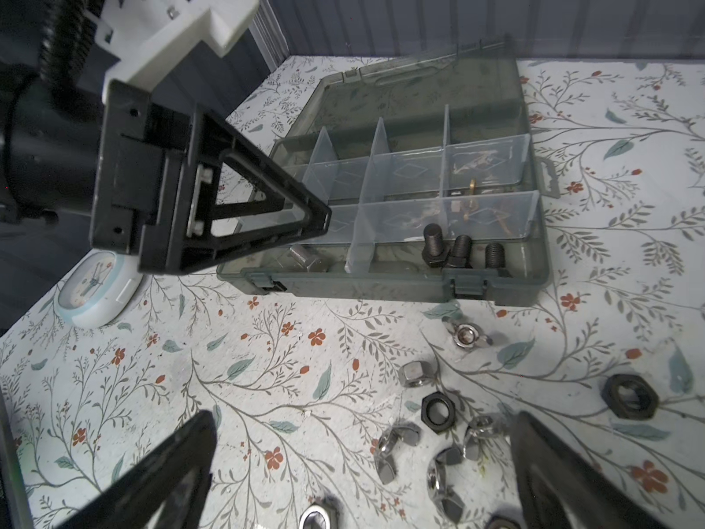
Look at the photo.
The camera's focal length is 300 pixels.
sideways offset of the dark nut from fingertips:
right by 172 millimetres
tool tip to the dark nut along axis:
75 millimetres
